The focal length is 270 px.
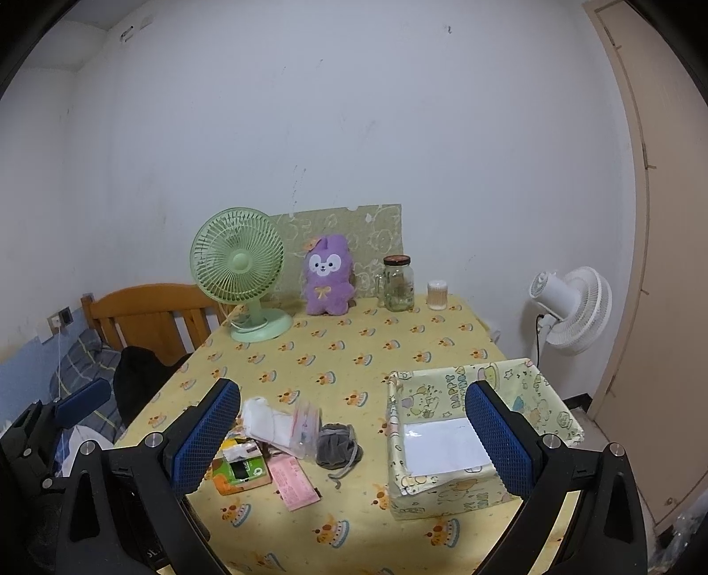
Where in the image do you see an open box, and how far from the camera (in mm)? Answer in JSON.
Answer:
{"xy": [436, 482], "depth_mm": 182}

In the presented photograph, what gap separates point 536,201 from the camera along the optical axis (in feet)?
2.299

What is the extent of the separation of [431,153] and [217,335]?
80.3cm

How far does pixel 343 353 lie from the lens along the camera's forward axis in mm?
568

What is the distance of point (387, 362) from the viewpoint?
0.523 m

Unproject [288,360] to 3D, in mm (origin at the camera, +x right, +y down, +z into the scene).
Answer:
(-135, 118, 560)

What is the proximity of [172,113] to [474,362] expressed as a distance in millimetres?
1179

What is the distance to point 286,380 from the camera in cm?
49.7

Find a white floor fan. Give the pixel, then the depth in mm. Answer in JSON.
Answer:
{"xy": [571, 310], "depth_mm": 622}

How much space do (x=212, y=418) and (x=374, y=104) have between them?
0.838 metres

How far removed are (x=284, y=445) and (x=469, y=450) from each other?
23.7 cm

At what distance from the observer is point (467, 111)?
617 mm

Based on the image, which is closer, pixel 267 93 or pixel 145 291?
pixel 267 93

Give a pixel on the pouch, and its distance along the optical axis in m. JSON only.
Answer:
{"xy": [336, 445], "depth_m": 0.308}

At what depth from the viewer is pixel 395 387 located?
0.305 meters

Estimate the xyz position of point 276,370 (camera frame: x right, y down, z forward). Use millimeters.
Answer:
(-152, 132, 527)

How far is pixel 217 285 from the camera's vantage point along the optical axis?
1.764 ft

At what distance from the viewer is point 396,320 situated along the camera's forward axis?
691 millimetres

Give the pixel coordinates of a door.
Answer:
[664,266]

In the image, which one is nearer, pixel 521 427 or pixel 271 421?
pixel 521 427

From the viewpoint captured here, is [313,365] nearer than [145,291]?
Yes
